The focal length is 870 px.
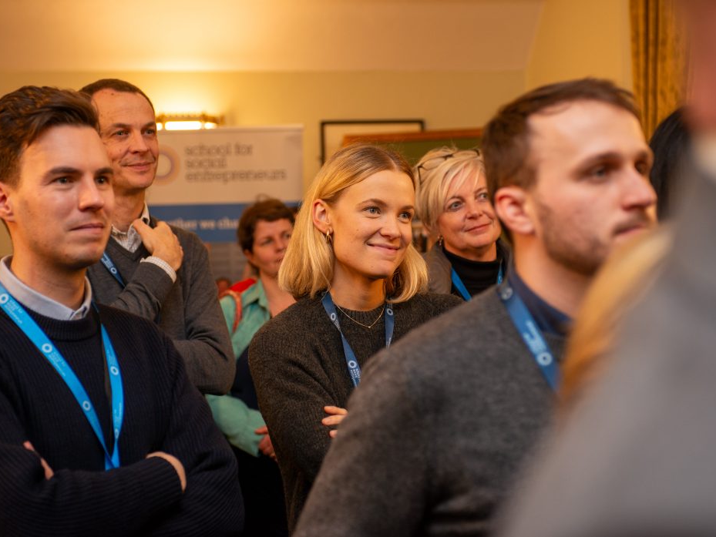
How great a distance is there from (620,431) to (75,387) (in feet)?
5.37

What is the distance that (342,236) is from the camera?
2.65 m

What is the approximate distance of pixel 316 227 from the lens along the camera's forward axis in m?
2.74

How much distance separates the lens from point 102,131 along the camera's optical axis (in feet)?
9.89

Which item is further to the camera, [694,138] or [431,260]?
[431,260]

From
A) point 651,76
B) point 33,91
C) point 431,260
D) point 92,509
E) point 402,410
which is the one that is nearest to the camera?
point 402,410

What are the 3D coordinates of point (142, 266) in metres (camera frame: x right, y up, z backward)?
(-0.66, 0.01, -2.67)

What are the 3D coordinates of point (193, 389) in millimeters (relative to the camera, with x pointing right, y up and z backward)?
(-418, -306, -2205)

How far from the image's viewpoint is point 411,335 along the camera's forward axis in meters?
1.46

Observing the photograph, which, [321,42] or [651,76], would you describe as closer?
[651,76]

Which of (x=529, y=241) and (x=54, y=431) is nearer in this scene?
(x=529, y=241)

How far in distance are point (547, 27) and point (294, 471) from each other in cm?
705

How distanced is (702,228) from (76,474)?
1.58 m

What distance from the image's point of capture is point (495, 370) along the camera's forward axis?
4.53 ft

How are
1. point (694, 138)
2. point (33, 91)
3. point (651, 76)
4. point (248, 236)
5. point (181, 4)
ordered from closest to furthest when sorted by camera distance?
point (694, 138)
point (33, 91)
point (248, 236)
point (651, 76)
point (181, 4)

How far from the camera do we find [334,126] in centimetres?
887

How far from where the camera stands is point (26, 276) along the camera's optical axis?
2009 millimetres

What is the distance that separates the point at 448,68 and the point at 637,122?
25.1 feet

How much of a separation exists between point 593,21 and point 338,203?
543 centimetres

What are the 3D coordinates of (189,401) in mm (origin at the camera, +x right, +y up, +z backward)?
(-417, -329, -2149)

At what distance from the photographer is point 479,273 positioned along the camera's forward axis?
10.7 feet

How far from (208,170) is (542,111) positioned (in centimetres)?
610

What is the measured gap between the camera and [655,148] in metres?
2.26
